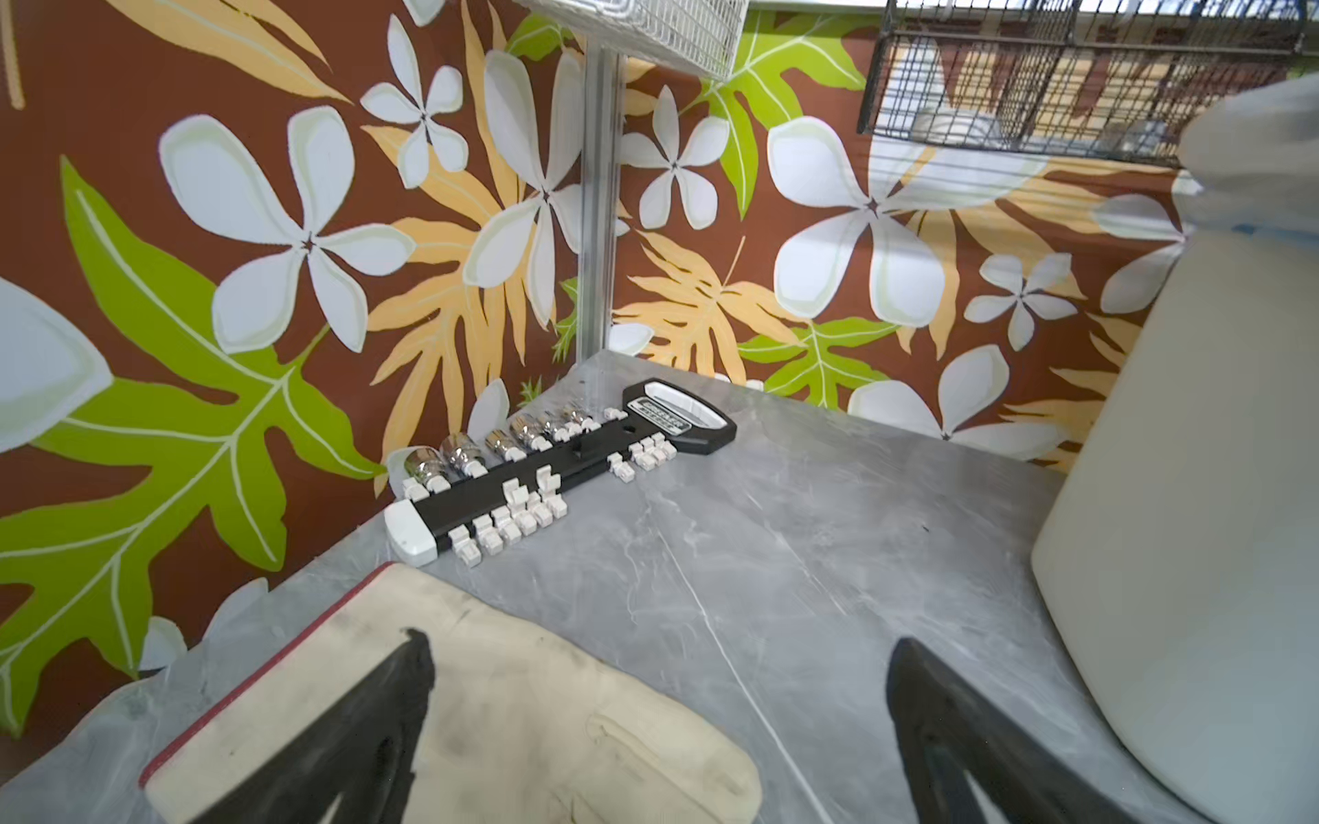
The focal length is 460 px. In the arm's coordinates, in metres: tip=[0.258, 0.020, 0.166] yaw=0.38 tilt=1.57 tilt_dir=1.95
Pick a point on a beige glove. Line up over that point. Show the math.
Beige glove: at (499, 714)
Going straight down, the gripper lands: below the image
Gap right in the image ≈ -0.056 m
Gap up in the image ≈ 0.072 m
Image right, in the arm's axes = (cos(yaw), sin(yaw)) = (cos(0.38), sin(0.38)) = (0.929, 0.371)
Image up, in the arm's axes = (-sin(yaw), cos(yaw)) = (-0.371, 0.929)
Move = gap right · image right + gap up · image up = -0.056 · (0.929, 0.371) + 0.072 · (-0.371, 0.929) = (-0.079, 0.046) m
Target = tip + move = (0.258, 0.020) + (-0.079, 0.046) = (0.179, 0.066) m
Length of the move = √((-0.079)² + 0.046²) = 0.091 m
Lined up before the move (within 0.02 m)? 0.091 ≥ 0.02, so no
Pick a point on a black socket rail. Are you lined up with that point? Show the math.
Black socket rail: at (543, 470)
Going straight down, the gripper lands: below the image
Gap right in the image ≈ -0.070 m
Gap up in the image ≈ 0.237 m
Image right, in the arm's axes = (cos(yaw), sin(yaw)) = (cos(0.38), sin(0.38)) = (0.929, 0.371)
Image up, in the arm's axes = (-sin(yaw), cos(yaw)) = (-0.371, 0.929)
Move = gap right · image right + gap up · image up = -0.070 · (0.929, 0.371) + 0.237 · (-0.371, 0.929) = (-0.153, 0.194) m
Target = tip + move = (0.258, 0.020) + (-0.153, 0.194) = (0.105, 0.214) m
Length of the move = √((-0.153)² + 0.194²) = 0.247 m
Lined up (within 0.02 m)? 0.247 ≥ 0.02, so no
